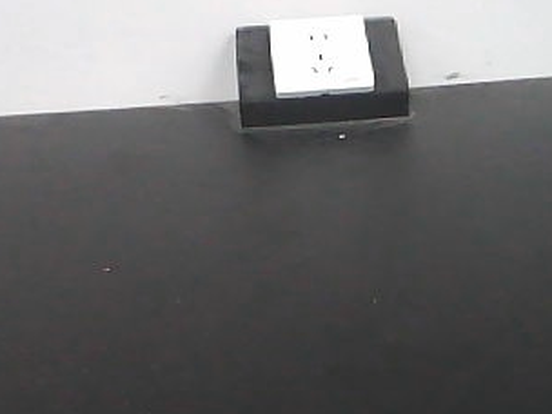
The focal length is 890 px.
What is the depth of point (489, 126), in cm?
73.0
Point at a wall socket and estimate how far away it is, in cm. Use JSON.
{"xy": [320, 57], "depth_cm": 77.3}
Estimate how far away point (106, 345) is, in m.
0.454
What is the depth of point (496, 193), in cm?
60.3
